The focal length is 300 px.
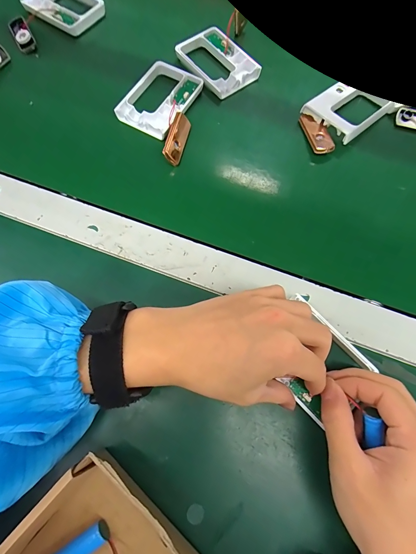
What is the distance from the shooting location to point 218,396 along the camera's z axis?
0.624 ft

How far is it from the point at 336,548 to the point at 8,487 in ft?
0.727

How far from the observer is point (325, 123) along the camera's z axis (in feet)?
1.107

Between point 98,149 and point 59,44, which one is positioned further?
point 98,149

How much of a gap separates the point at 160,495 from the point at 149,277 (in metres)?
0.177

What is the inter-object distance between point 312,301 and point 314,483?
145 millimetres

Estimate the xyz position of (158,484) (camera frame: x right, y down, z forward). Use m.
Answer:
(-0.039, 0.163, 0.231)

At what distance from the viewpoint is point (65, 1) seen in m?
0.429

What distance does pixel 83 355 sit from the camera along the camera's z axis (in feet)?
0.589

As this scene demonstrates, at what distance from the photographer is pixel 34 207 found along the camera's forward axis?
0.981 feet

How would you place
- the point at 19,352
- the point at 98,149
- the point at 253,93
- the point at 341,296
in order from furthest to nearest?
1. the point at 98,149
2. the point at 253,93
3. the point at 341,296
4. the point at 19,352

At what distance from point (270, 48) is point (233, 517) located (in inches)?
20.88

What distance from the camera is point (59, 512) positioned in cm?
21.6

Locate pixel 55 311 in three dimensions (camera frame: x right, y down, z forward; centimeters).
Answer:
(-9.5, 2.1, 18.3)

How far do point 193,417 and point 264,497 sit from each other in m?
0.078

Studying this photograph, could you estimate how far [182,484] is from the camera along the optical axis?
231 mm

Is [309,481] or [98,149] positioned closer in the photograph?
[309,481]

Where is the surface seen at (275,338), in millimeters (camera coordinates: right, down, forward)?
(41, 37, 178)

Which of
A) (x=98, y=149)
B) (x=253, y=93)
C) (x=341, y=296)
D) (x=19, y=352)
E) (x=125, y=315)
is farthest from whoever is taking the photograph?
(x=98, y=149)

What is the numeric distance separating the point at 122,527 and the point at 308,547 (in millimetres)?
137

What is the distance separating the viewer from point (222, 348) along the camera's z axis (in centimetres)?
18.0

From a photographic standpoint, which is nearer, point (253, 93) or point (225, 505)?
point (225, 505)

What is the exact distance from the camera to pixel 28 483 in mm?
178
